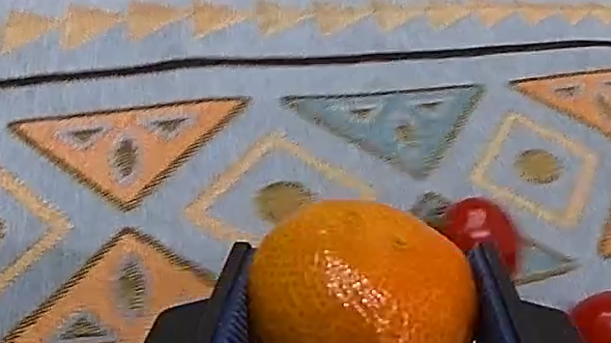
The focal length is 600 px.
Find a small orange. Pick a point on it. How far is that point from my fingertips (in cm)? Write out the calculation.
Where the fingertips would meet: pixel (359, 267), depth ≈ 13.1 cm
Small orange: pixel (363, 304), depth ≈ 9.4 cm
Forward = object depth − fingertip depth = 9.4 − 13.1 = -3.7 cm
Right of the fingertips ≈ 0.1 cm
Down from the fingertips ≈ -0.3 cm
Distance = √(forward² + right² + down²) = √((-3.7)² + 0.1² + (-0.3)²) = 3.7 cm
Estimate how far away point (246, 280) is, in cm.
10.5
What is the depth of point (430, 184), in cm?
20.8
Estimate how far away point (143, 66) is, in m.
0.216
